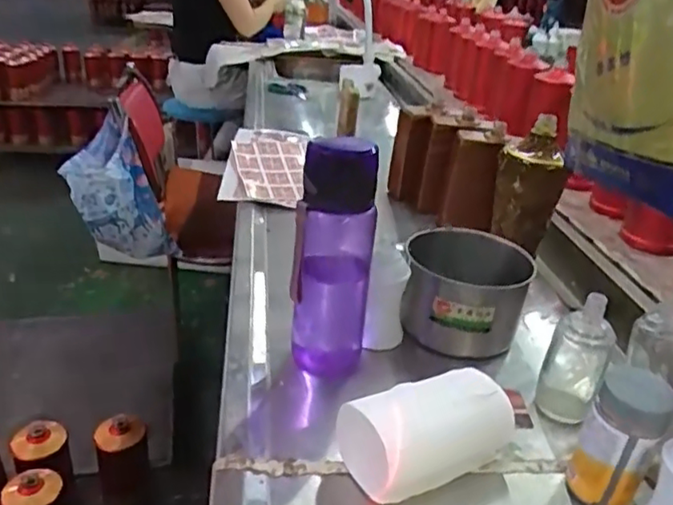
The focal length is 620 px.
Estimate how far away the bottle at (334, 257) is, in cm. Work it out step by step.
Endpoints: (345, 136), (320, 375)
True size ≈ 22.5 cm
Apparent size = √((345 − 320)² + (375 − 136)²) = 240 px
Distance from the camera = focal length × true size ÷ apparent size = 620 × 22.5 ÷ 240 = 58.1 cm
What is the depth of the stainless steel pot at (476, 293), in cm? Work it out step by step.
Endpoints: (403, 292), (527, 292)
True size ≈ 13.5 cm
Apparent size = 527 − 403 = 124 px
Distance from the camera = focal length × true size ÷ apparent size = 620 × 13.5 ÷ 124 = 67.5 cm
